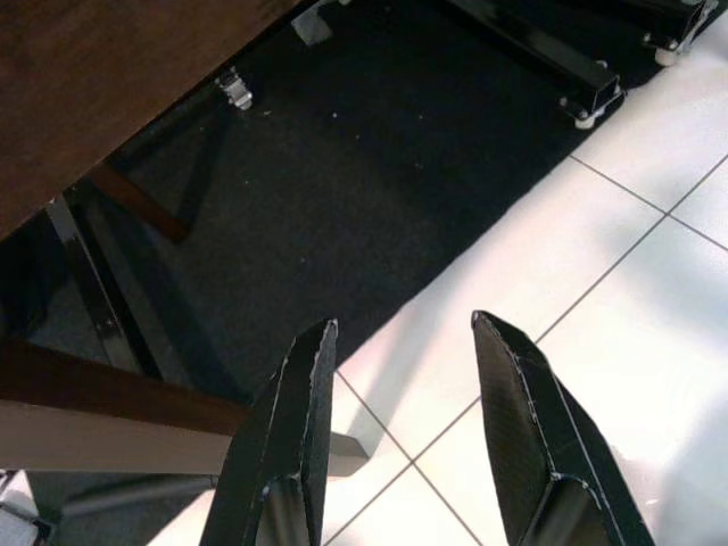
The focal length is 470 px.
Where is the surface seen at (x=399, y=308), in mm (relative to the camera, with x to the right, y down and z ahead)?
(53, 57, 744)

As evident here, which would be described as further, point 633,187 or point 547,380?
point 633,187

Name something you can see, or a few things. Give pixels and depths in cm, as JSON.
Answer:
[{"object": "dark rug", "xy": [375, 192], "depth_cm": 83.6}]

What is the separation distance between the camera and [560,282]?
0.69 meters

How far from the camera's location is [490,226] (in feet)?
2.47

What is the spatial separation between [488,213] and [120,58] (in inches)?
27.05

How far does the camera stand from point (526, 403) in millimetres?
77

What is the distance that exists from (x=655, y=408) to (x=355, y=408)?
406 mm

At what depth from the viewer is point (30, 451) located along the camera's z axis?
0.628 feet

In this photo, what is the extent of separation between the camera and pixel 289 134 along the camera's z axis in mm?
946

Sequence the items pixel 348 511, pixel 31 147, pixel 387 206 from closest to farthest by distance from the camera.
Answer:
pixel 31 147, pixel 348 511, pixel 387 206

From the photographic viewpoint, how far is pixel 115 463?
24.0 centimetres

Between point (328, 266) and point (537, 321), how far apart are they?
0.35 m

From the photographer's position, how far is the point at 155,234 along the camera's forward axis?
3.093 feet

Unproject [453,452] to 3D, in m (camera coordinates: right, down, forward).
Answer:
(0.120, 0.248, 0.639)

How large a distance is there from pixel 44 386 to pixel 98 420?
30 mm

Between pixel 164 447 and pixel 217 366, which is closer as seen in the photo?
pixel 164 447

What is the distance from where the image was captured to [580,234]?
2.332 ft
